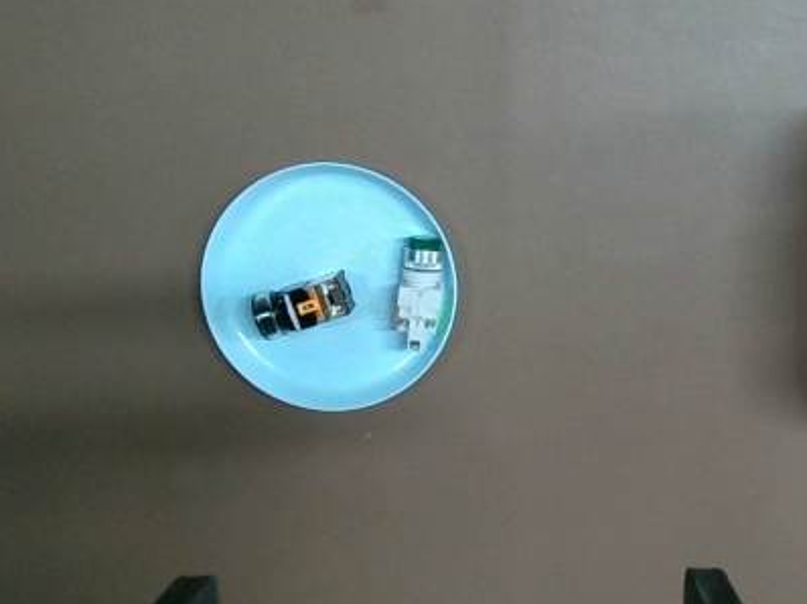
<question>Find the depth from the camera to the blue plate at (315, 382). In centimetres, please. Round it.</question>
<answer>approximately 60cm</answer>
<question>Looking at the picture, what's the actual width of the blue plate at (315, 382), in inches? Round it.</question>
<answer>approximately 7in</answer>
